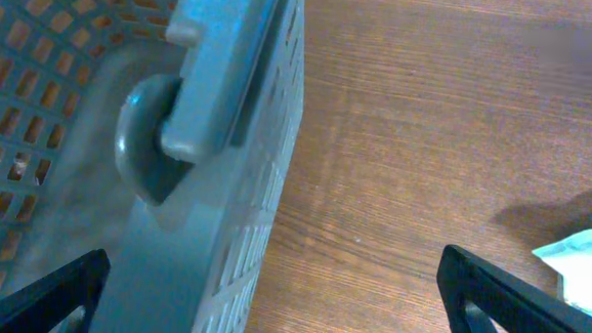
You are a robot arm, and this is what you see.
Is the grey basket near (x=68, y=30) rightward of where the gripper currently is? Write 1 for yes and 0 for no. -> 0
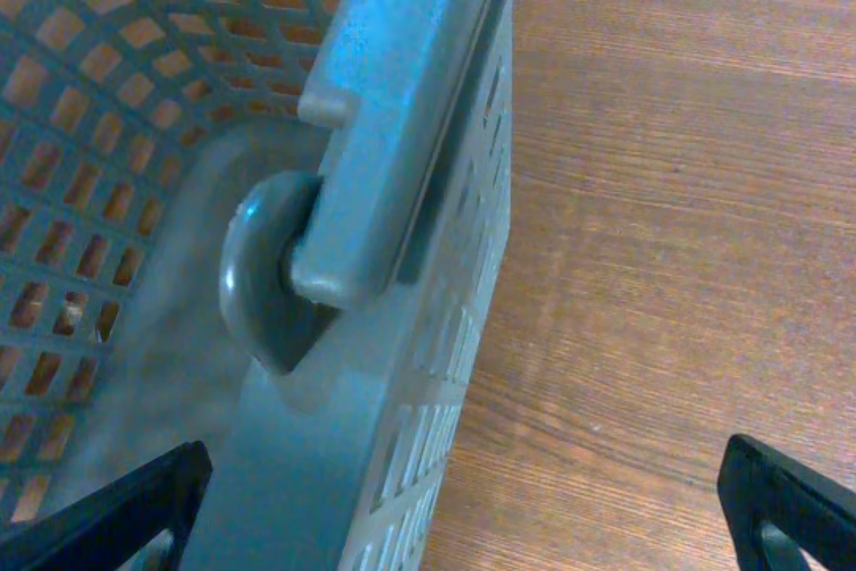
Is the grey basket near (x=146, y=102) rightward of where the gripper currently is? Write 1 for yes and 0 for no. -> 0
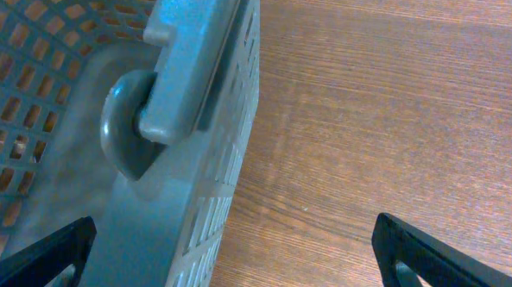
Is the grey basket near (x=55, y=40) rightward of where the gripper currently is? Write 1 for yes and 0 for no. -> 0
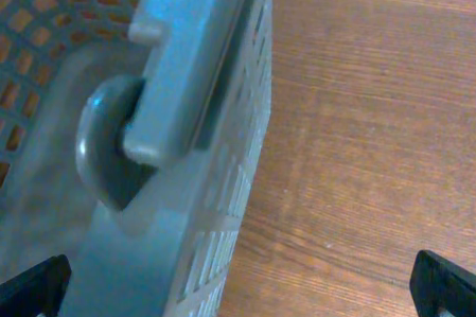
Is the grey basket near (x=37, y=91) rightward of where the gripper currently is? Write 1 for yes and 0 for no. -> 0
